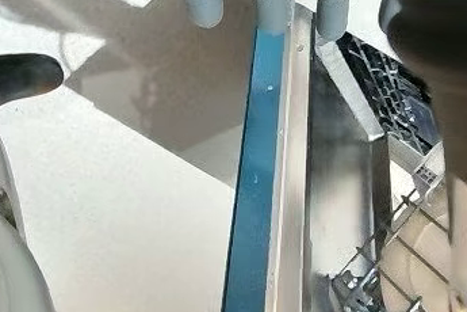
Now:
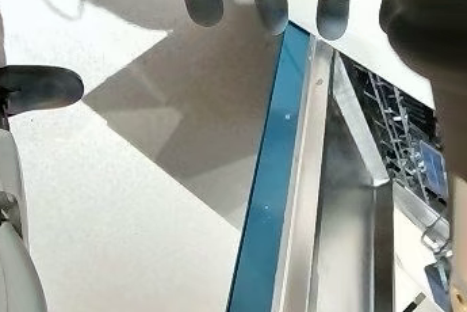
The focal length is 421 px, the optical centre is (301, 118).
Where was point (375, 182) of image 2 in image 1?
[370, 137]
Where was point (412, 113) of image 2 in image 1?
[400, 69]
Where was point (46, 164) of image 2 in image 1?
[39, 150]
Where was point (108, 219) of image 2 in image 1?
[110, 196]
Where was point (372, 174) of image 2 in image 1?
[366, 129]
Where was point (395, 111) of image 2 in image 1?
[384, 69]
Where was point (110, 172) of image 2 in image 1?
[104, 152]
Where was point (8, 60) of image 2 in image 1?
out of view
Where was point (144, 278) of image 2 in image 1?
[154, 247]
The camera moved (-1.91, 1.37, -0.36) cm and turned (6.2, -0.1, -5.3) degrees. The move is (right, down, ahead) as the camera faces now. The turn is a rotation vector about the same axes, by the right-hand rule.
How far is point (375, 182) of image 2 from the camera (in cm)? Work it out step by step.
In image 1: (370, 137)
Lens distortion: small
Corrected for the turn = (370, 137) rotated by (-6.2, 0.1, 5.3) degrees = (367, 189)
Shift in x = 367 − 375 = -8 px, too small to triangulate
Depth ≈ 84.9 cm
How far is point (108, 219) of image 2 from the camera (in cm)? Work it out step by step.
In image 1: (110, 196)
Lens distortion: small
Corrected for the turn = (110, 196) rotated by (-6.2, 0.1, 5.3) degrees = (98, 226)
Shift in x = 98 − 108 = -10 px
Pixels from centre = 98 − 301 = -203 px
Depth = (focal length × move right − pixels from centre × move ahead) / shift = (421 × (-1.91) − (-203) × (-0.36)) / (-10) = (-804.11 − 73.08) / (-10) = -877.19 / (-10) = 87.7 cm
